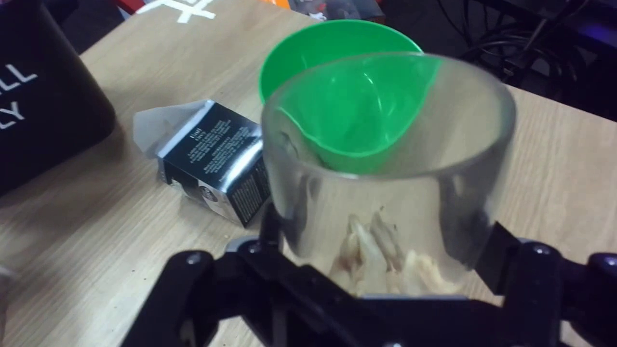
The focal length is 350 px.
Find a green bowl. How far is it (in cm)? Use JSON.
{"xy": [333, 40], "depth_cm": 36.5}
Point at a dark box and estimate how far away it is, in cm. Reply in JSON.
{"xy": [210, 162], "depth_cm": 28.9}
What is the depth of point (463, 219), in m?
0.12
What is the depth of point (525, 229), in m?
0.30
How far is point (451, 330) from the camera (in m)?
0.09
